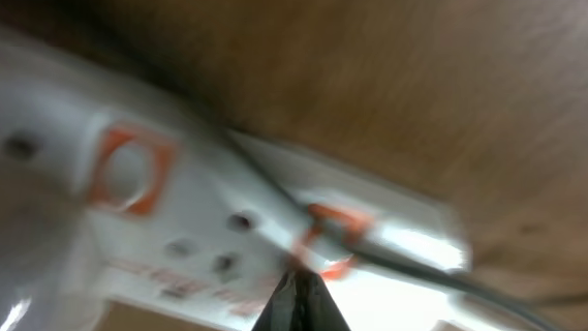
Question: Farther one, the point at (x=51, y=177) or the point at (x=147, y=324)? Answer in a sentence.
Answer: It would be the point at (x=147, y=324).

Question: How far is the red-orange square switch at (x=329, y=229) from where the picture was taken in cm? Tell me briefly.
Answer: Roughly 9.1 cm.

Question: Length of the straight line joining the red-orange square switch at (x=329, y=229) and the point at (x=399, y=96) in cm? Answer in a sentence.
Answer: It's about 4.1 cm.

Question: Check which of the point at (x=420, y=197) and the point at (x=98, y=71) is farther from the camera. Answer in a sentence.
Answer: The farther one is the point at (x=420, y=197).

